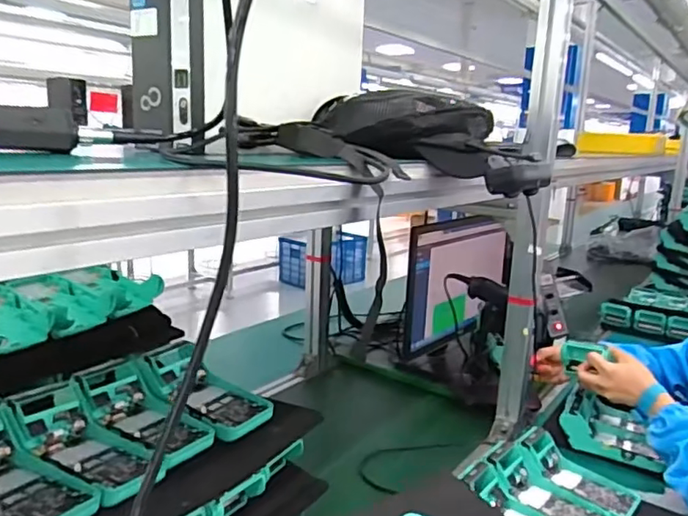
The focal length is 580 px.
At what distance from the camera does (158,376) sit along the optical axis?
71.3 centimetres

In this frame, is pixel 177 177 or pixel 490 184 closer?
pixel 177 177

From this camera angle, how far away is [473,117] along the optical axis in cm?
73.0

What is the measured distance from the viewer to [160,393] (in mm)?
703

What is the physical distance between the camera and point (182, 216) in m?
0.408

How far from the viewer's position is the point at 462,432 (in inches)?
41.83

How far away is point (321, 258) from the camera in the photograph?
1.245 meters

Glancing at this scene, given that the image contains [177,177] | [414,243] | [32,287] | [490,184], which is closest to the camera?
[177,177]

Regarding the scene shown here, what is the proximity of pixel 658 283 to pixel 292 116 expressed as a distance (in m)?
1.891

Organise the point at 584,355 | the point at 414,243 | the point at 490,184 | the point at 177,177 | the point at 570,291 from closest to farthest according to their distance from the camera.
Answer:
1. the point at 177,177
2. the point at 490,184
3. the point at 584,355
4. the point at 414,243
5. the point at 570,291

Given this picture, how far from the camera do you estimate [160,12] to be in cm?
58.2

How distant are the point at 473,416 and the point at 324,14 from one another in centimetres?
76.2

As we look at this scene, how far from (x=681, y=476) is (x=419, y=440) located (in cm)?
40.4

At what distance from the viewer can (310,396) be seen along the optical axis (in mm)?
1308

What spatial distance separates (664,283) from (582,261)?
2.090 feet

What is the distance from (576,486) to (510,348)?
241 mm

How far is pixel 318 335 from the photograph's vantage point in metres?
1.272

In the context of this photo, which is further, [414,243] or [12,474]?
[414,243]

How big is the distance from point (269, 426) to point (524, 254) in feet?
1.694

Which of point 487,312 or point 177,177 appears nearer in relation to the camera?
point 177,177

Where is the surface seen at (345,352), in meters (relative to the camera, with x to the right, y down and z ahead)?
(0.005, 0.234, 1.426)

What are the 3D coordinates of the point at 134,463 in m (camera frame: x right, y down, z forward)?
(-0.209, 0.205, 0.576)

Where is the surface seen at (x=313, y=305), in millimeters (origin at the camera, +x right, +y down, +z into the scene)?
(-66, 103, 1260)
